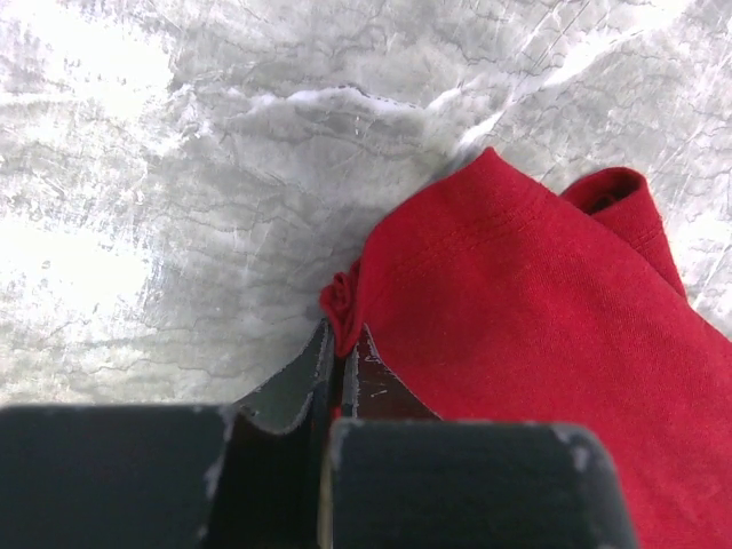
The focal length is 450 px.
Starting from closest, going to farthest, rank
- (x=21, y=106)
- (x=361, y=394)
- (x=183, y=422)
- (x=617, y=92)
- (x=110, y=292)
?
(x=183, y=422) → (x=361, y=394) → (x=21, y=106) → (x=110, y=292) → (x=617, y=92)

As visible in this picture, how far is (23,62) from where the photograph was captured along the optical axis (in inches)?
4.14

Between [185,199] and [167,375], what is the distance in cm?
5.8

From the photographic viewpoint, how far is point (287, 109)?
4.91 inches

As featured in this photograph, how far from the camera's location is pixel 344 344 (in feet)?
0.389

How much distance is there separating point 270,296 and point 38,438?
0.366 ft

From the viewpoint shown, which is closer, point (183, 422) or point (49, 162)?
point (183, 422)

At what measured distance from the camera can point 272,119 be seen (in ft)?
0.409

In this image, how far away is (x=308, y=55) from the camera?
121mm

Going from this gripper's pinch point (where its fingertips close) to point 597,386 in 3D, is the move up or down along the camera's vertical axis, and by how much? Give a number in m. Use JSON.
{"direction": "down", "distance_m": 0.026}

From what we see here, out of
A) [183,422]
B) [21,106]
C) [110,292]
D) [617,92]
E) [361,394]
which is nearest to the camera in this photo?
[183,422]

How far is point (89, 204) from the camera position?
0.120 m

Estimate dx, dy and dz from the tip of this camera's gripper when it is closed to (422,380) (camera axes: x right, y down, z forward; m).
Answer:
(0.027, 0.020, 0.014)

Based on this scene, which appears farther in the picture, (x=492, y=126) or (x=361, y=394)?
(x=492, y=126)

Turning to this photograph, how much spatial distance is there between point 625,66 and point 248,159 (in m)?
0.127

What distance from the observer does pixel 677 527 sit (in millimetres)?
226

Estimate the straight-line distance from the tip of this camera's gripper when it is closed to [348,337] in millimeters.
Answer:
25

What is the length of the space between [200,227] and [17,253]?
48 millimetres

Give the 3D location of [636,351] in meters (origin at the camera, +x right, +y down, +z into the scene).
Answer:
(0.105, 0.029, 0.171)

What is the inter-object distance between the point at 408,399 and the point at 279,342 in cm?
7.7

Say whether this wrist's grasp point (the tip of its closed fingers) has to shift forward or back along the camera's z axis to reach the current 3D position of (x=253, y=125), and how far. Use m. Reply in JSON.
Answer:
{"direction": "back", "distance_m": 0.026}

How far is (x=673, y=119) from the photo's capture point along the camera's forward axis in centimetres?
16.0

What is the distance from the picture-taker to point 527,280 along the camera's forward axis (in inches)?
6.05

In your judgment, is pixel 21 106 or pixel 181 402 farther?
pixel 181 402

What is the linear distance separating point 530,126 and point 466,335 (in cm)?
7.4

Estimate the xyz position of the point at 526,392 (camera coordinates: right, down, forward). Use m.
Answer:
(0.063, 0.045, 0.172)

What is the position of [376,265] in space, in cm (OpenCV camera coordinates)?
(0.4, -0.4, 14.6)
